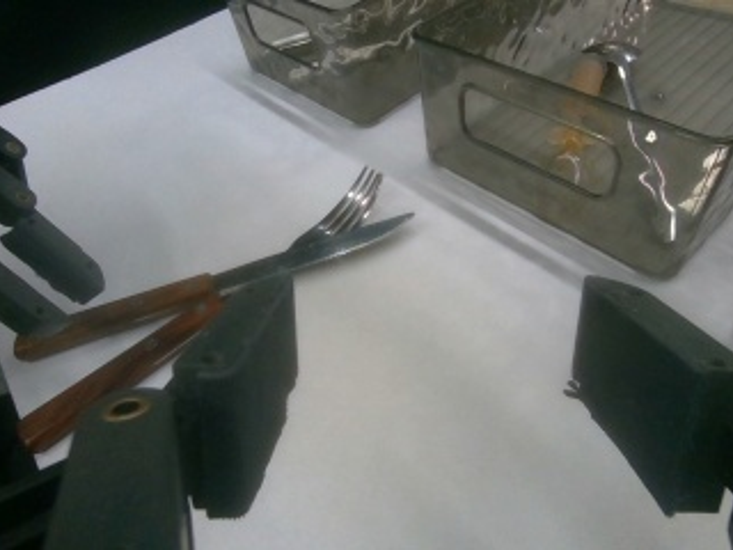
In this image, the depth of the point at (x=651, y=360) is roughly 2.9 inches.
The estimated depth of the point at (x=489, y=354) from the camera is 8.2 inches.
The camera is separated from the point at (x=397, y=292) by 9.4 inches.
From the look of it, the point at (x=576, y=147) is 8.3 inches from the camera.
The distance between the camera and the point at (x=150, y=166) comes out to 13.5 inches.
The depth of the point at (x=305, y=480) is 7.4 inches.
